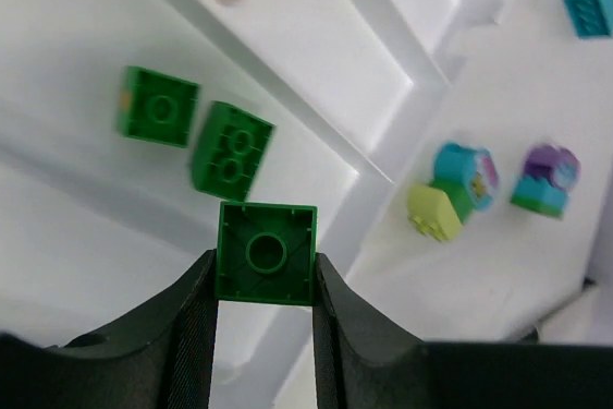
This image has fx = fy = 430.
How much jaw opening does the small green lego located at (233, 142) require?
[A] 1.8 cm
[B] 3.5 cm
B
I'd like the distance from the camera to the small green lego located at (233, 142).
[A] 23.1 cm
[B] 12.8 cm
A
